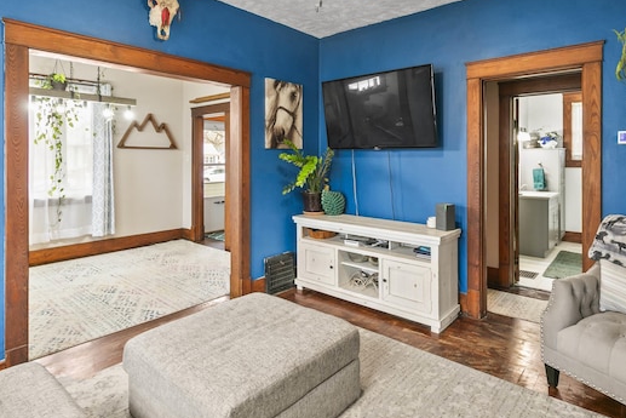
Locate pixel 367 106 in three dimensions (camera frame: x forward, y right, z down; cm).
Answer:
(378, 53, -99)

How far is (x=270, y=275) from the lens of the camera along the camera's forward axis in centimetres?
402

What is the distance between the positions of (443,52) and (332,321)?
8.63ft

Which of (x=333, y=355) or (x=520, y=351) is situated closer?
(x=333, y=355)

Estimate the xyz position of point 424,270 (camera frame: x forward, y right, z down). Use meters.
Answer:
(3.16, 0.90, 0.50)

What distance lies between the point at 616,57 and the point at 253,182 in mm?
3059

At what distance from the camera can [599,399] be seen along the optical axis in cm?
218

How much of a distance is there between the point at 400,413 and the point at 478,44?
114 inches

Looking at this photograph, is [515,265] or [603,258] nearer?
[603,258]

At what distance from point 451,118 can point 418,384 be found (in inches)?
88.9

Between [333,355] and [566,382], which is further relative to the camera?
[566,382]

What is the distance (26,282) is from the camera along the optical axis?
257cm

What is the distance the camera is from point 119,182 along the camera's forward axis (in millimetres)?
5900

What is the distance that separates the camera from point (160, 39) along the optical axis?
3091 mm

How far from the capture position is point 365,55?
406 centimetres

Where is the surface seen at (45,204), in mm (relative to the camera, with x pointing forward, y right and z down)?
(5231, -3466, -64)

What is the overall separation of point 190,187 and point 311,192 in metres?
3.05

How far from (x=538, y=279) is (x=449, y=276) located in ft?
5.98

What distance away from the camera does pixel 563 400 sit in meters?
2.18

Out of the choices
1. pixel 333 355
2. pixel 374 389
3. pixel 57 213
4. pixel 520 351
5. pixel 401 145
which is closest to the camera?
pixel 333 355

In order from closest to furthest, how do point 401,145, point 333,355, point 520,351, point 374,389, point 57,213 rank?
point 333,355 < point 374,389 < point 520,351 < point 401,145 < point 57,213

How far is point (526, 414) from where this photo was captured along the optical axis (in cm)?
206

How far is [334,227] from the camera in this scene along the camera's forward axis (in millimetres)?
3781
